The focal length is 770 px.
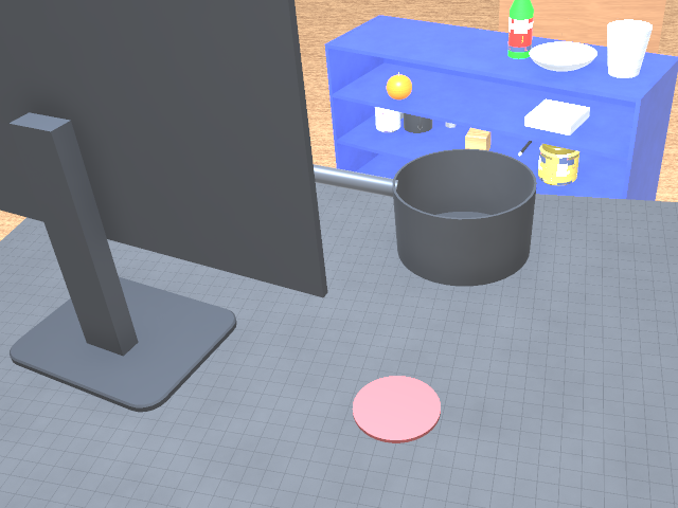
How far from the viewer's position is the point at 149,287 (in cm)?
93.7

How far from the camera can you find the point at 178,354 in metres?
0.830

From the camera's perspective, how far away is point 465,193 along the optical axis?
1.017m

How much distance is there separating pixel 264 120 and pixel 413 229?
0.343m

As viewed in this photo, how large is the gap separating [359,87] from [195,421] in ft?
4.554

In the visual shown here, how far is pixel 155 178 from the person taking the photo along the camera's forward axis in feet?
2.260

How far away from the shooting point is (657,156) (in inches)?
68.22

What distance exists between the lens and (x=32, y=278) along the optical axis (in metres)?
0.992

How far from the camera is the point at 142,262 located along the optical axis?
1001mm

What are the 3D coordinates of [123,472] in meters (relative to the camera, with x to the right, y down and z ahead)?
(-0.202, 0.204, 0.713)

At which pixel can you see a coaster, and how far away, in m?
[396, 409], 0.746 m

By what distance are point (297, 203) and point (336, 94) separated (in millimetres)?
1397

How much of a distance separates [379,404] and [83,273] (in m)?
0.330

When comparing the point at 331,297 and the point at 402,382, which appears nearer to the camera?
the point at 402,382

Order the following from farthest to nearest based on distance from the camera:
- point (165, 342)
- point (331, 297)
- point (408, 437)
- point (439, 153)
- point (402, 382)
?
point (439, 153) > point (331, 297) > point (165, 342) > point (402, 382) > point (408, 437)

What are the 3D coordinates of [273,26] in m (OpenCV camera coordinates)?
(-0.046, -0.160, 0.539)

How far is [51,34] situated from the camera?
65.3 cm

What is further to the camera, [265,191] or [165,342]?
[165,342]

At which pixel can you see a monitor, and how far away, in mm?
(117, 160), 701 mm

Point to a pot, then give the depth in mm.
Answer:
(456, 196), 1021 mm
